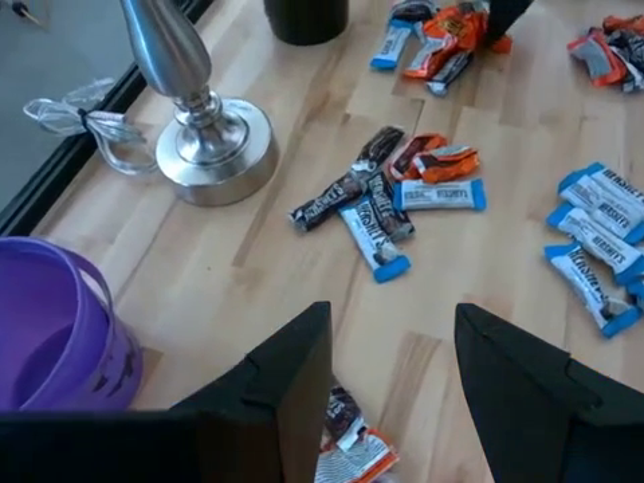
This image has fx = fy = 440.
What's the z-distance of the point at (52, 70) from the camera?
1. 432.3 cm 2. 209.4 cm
2

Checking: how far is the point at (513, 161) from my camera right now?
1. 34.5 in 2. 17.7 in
2

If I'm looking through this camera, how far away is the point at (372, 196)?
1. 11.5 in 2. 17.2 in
2

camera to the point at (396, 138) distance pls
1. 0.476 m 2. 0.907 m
1

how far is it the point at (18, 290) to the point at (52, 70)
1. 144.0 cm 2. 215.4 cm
2

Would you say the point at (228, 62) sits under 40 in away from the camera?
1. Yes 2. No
1

